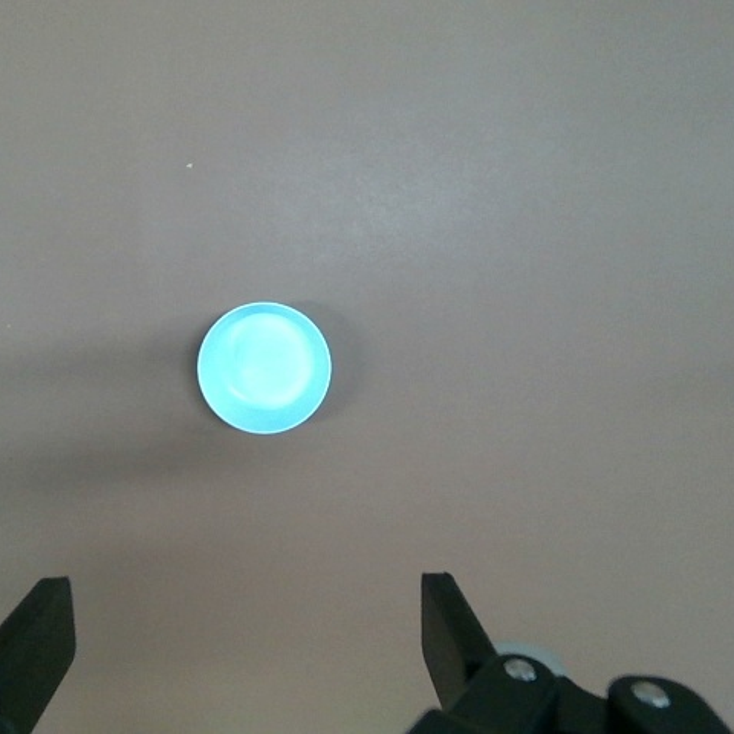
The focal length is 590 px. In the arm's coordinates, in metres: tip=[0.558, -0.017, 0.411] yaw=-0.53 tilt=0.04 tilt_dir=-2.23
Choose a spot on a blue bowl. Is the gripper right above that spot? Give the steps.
Blue bowl: at (263, 358)
Where the gripper would land: (273, 363)
Gap right in the image ≈ -0.010 m
Gap up in the image ≈ 0.005 m
Image right, in the arm's axes = (cos(yaw), sin(yaw)) = (cos(-0.53), sin(-0.53)) = (0.863, -0.506)
Image up, in the arm's axes = (-sin(yaw), cos(yaw)) = (0.506, 0.863)
Move = gap right × image right + gap up × image up = -0.010 × (0.863, -0.506) + 0.005 × (0.506, 0.863) = (-0.006, 0.009) m
Target = tip + move = (0.558, -0.017) + (-0.006, 0.009) = (0.552, -0.008) m
Length of the move = √((-0.006)² + 0.009²) = 0.011 m
Lined up (within 0.02 m)? 0.011 < 0.02, so yes
